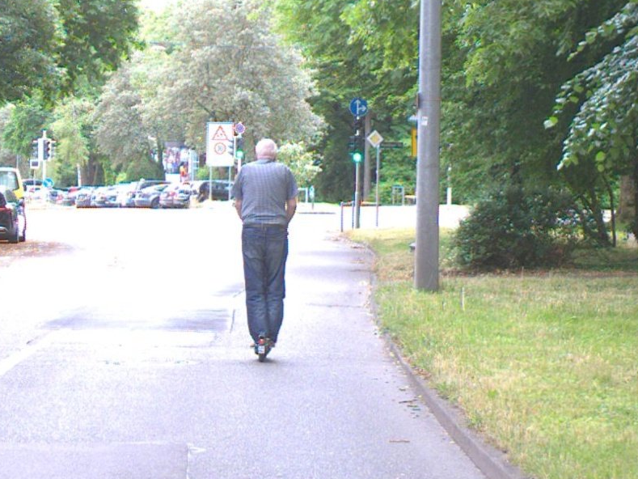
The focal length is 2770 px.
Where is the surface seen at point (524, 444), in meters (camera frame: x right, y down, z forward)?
(1.13, 1.12, 15.33)

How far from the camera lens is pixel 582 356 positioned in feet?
74.9

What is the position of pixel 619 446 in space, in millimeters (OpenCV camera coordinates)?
(1639, 1122, 15240)

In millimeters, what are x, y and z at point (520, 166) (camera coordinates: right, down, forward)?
(3737, -1352, 51759)

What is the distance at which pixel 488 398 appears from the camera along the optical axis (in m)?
18.3

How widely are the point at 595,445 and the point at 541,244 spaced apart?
3103cm

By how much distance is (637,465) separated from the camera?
550 inches

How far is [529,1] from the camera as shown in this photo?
36656 millimetres

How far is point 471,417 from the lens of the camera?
17.9 m

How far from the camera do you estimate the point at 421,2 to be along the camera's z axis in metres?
40.7

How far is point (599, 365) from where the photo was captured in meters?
21.6

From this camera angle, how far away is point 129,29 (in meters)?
68.5

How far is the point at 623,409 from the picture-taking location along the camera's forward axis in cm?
1750
